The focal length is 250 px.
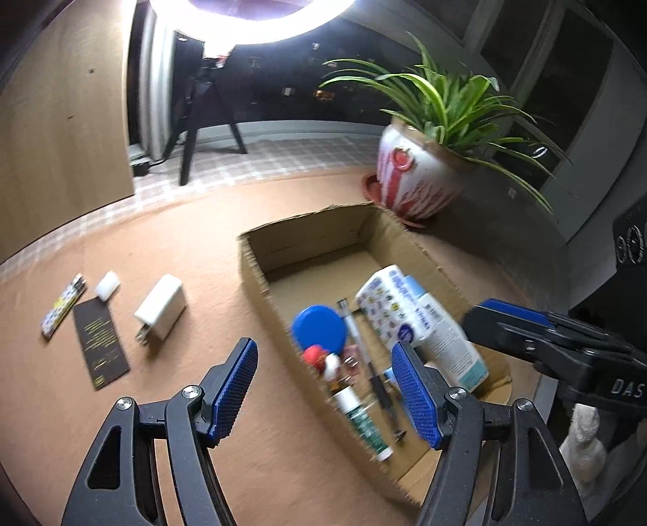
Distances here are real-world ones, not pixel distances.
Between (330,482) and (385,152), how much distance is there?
1.311 feet

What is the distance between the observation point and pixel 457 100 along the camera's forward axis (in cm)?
23.3

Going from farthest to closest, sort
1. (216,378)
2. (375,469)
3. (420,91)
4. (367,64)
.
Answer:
(420,91)
(367,64)
(375,469)
(216,378)

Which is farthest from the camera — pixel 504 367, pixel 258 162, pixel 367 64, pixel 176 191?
pixel 258 162

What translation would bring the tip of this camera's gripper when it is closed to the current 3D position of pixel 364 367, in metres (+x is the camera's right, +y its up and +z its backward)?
(0.037, -0.051, -0.091)

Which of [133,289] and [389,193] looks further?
[389,193]

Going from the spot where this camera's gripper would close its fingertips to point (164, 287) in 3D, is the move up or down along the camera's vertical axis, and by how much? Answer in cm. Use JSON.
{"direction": "up", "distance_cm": 2.5}

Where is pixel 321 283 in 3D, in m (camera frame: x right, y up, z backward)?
(-0.004, -0.007, -0.266)

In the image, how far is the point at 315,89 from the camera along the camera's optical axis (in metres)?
0.473

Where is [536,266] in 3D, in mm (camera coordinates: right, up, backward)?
(576, 27, -499)

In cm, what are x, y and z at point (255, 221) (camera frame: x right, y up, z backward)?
(-8.9, 6.9, -30.2)

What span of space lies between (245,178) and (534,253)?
0.773 metres

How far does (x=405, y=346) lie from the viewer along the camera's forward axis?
4.17 inches

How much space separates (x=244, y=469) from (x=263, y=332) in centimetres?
12.6

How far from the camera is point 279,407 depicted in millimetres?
186

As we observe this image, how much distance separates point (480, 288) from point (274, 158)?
1.401ft

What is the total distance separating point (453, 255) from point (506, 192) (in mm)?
760

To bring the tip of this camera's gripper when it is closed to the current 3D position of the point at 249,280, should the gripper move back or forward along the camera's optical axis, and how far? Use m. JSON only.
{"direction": "forward", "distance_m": 0.077}

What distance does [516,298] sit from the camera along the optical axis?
37.3 cm

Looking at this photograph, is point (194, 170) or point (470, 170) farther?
point (194, 170)

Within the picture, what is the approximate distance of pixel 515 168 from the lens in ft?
3.580

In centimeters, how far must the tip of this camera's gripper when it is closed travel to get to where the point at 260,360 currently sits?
10.3

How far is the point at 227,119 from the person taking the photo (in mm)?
339

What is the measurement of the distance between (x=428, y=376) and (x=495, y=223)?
2.123ft

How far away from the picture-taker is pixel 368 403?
0.656ft

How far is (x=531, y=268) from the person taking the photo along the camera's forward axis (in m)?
0.477

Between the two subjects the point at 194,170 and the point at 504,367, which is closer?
the point at 504,367
